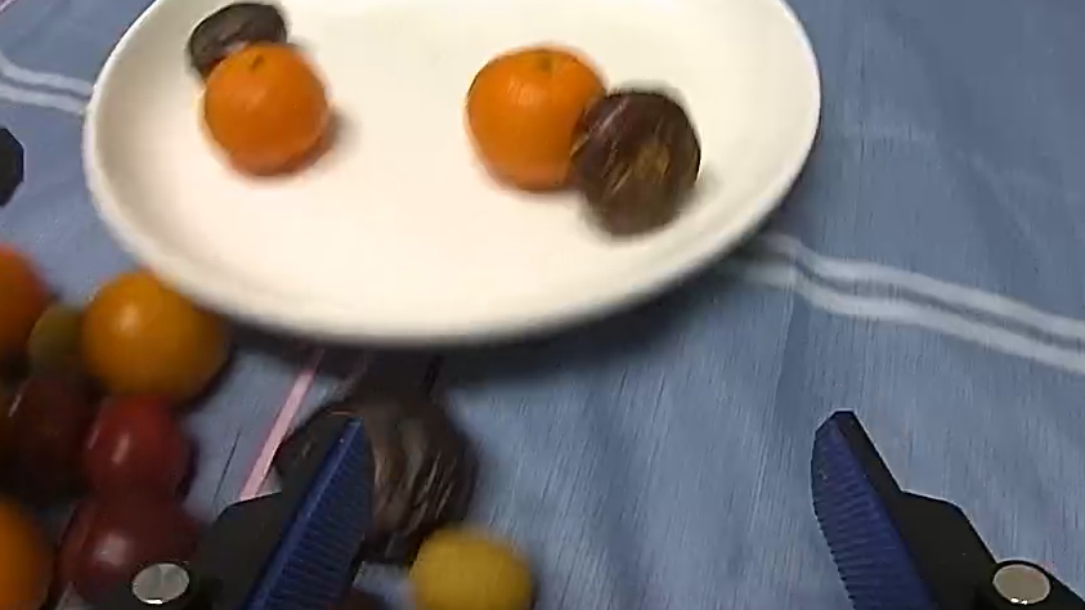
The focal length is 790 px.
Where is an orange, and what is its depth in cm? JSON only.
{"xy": [529, 98], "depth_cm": 23.1}
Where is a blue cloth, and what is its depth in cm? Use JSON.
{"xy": [1074, 249], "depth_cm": 24.0}
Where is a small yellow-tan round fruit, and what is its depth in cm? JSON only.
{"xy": [472, 586], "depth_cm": 14.7}
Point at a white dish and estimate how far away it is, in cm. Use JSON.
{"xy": [386, 243], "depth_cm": 23.4}
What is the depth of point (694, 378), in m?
0.207
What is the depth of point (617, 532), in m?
0.177
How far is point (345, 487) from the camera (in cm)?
9.9
